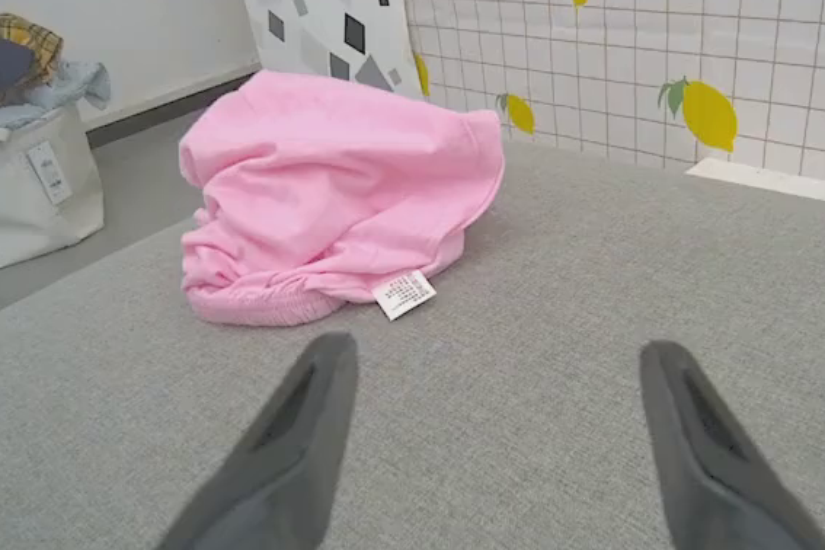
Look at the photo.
* **the garment seen at column 345, row 172 depth estimate (centimeters):** 35.5
* **width across the garment seen at column 345, row 172 (centimeters):** 14.7
